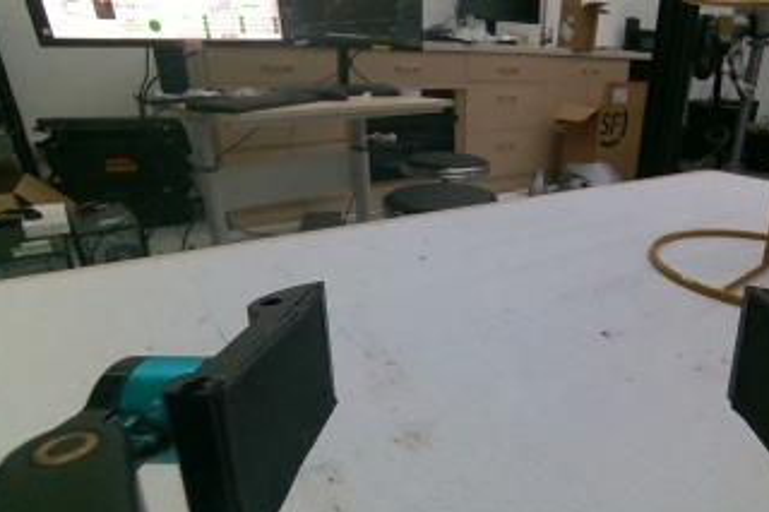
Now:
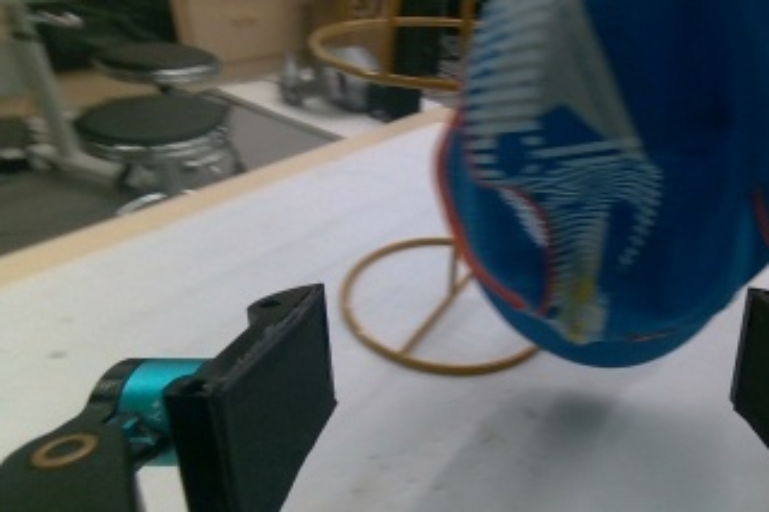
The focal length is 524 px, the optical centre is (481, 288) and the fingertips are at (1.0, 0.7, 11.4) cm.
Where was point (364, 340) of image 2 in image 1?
[682, 282]
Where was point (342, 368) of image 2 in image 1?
[663, 297]
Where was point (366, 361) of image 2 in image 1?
[687, 295]
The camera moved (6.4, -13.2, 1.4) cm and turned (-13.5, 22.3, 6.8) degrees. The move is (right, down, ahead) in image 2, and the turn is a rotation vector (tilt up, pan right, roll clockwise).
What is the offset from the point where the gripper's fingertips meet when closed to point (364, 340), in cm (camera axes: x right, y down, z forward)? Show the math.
Match in image 1: (682, 282)
Lens distortion: small
Corrected for the turn = (682, 282) rotated by (13.5, -22.3, -6.8) degrees = (462, 148)
Disparity in y = 148 − 340 = -192 px
Pixels from centre = 148 − 288 = -140 px
Depth = (focal length × move down − pixels from centre × move ahead) ÷ disparity = (524 × (-13.2) − (-140) × 1.4) ÷ (-192) = (-6916.8 − (-196)) ÷ (-192) = -6720.8 ÷ (-192) = 35.0 cm
Right of the camera = (x − centre x) × depth ÷ focal length = (364 − 481) × 35.0 ÷ 524 = -7.8 cm
Down from the camera = (y − centre y) × depth ÷ focal length = (340 − 288) × 35.0 ÷ 524 = 3.5 cm
From the fingertips = (right, down, depth) − fingertips = (-7.8, 3.5, 35.0) − (1.0, 0.7, 11.4) = (-8.8, 2.8, 23.6) cm
Would the fingertips close on that exact spot? no
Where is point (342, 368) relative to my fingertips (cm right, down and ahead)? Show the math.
Match in image 1: (663, 297)
Lens distortion: small
Corrected for the turn = (663, 297) rotated by (13.5, -22.3, -6.8) degrees = (446, 164)
Disparity in y = 164 − 368 = -204 px
Pixels from centre = 164 − 288 = -124 px
Depth = (focal length × move down − pixels from centre × move ahead) ÷ disparity = (524 × (-13.2) − (-124) × 1.4) ÷ (-204) = (-6916.8 − (-173.6)) ÷ (-204) = -6743.2 ÷ (-204) = 33.1 cm
Right of the camera = (x − centre x) × depth ÷ focal length = (342 − 481) × 33.1 ÷ 524 = -8.8 cm
Down from the camera = (y − centre y) × depth ÷ focal length = (368 − 288) × 33.1 ÷ 524 = 5.1 cm
From the fingertips = (right, down, depth) − fingertips = (-8.8, 5.1, 33.1) − (1.0, 0.7, 11.4) = (-9.8, 4.4, 21.7) cm
Would the fingertips close on that exact spot? no
